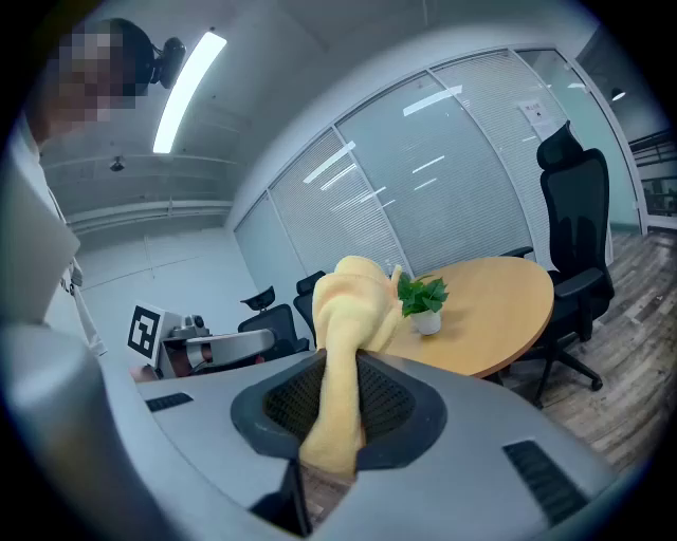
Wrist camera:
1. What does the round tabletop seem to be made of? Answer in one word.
Wood
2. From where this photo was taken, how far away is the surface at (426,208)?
About 1.176 metres
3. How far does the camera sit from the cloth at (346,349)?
About 0.096 metres
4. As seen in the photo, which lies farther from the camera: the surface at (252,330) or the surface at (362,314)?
The surface at (252,330)
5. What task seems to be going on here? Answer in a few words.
Picking up a yellow cloth
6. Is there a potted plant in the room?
Yes, there is.
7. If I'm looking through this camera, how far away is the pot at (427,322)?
About 0.451 metres
